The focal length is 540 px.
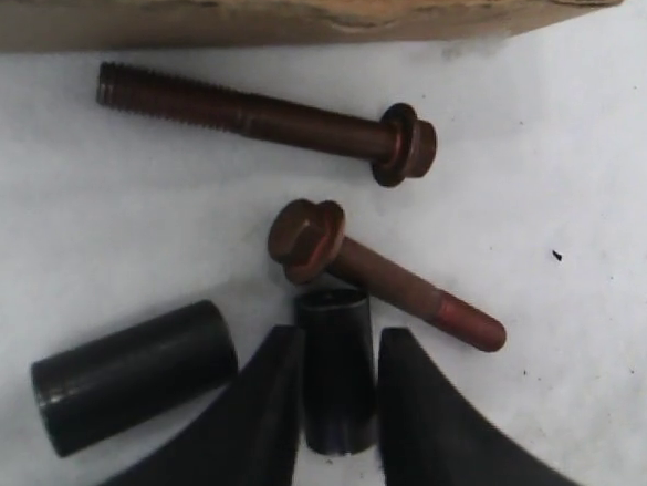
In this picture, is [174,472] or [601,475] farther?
[601,475]

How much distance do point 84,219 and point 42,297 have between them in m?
0.02

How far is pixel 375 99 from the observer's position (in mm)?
136

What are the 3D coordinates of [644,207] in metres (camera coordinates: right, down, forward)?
(0.108, -0.012, 0.183)

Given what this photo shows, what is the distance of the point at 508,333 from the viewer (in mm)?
160

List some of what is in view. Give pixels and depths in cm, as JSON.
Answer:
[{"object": "black sleeve", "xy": [334, 388], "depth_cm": 11.2}, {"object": "box wall", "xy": [258, 17], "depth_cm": 9.4}]

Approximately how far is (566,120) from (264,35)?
0.336 feet

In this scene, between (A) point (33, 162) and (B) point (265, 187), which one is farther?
(B) point (265, 187)

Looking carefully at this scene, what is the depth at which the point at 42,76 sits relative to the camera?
0.344 feet

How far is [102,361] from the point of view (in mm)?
102

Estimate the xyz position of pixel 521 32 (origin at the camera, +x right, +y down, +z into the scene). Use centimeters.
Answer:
(5.5, -5.8, 14.8)

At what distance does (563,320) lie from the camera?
0.17 m

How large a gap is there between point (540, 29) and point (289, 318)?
11.2 cm

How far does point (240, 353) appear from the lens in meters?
0.12

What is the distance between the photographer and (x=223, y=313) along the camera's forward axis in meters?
0.12

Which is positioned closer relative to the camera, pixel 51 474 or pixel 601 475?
pixel 51 474

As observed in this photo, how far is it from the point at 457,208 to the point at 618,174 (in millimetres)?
66

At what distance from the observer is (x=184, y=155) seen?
11.7 centimetres
